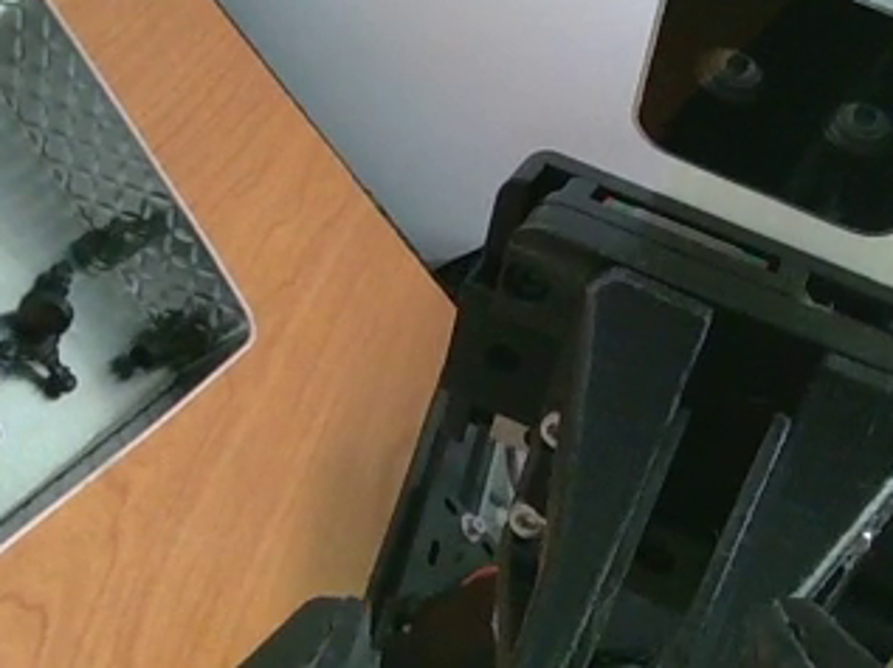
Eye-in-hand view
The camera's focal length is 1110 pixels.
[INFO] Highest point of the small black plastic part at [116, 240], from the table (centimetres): 3
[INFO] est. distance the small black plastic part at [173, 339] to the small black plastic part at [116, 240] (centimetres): 5
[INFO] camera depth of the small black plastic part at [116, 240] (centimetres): 45
